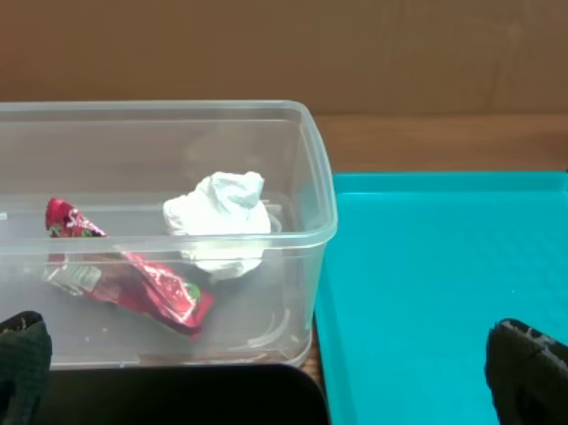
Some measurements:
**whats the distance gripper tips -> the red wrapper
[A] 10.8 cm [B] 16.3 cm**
B

